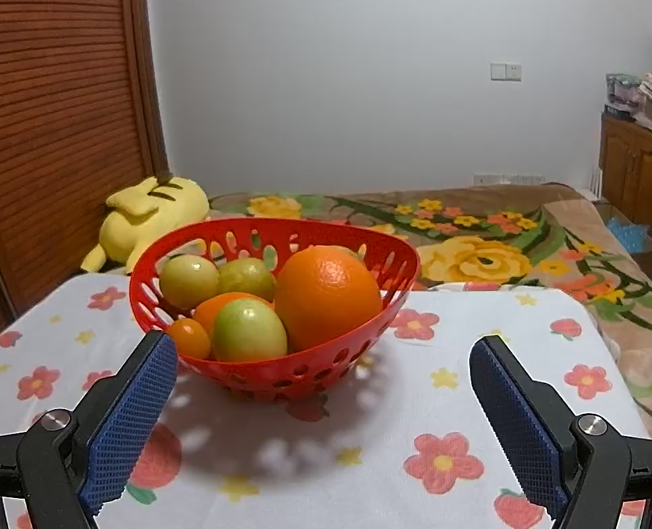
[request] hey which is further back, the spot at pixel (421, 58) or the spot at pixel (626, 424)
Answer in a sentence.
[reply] The spot at pixel (421, 58) is more distant.
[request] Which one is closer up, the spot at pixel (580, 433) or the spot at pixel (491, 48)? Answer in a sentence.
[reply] The spot at pixel (580, 433) is the nearer one.
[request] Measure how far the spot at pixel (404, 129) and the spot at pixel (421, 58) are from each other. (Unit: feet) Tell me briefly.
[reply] Best guess: 1.3 ft.
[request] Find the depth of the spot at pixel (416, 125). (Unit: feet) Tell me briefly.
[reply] Estimated at 6.8 ft.
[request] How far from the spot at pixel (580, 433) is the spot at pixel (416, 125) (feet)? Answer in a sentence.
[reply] It comes to 7.2 ft.
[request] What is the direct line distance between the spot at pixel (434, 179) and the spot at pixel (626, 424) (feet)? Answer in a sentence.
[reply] The distance is about 6.8 ft.
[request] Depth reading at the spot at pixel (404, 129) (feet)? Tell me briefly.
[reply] Maybe 6.9 ft.
